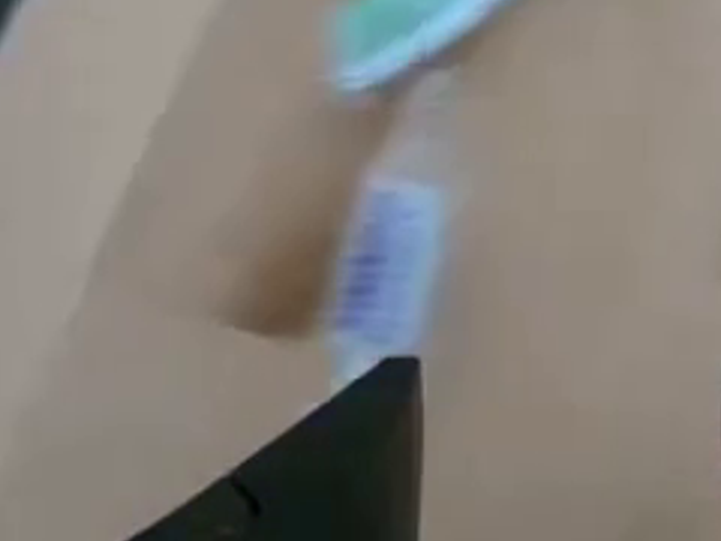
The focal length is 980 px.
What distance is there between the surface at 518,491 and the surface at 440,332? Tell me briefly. About 3.1 cm, straight-line.
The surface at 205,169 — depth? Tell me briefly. Estimated at 19.7 cm.
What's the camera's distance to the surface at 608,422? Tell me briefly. Close to 16.2 cm.
